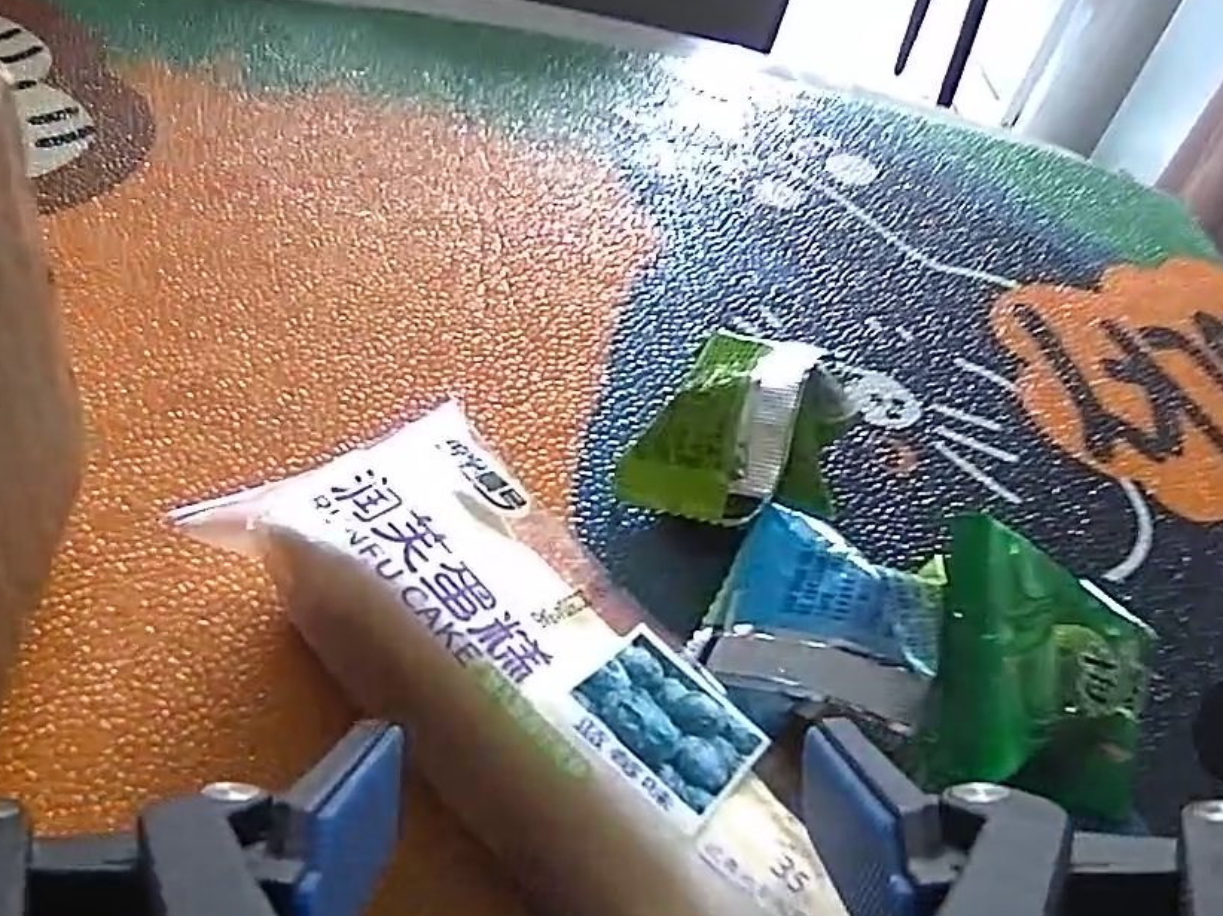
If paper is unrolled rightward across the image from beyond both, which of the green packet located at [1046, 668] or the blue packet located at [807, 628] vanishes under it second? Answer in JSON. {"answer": "the green packet"}
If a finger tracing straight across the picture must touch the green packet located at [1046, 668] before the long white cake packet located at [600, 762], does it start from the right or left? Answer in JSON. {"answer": "right"}
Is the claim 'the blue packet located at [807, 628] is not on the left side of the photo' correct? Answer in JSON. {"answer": "yes"}
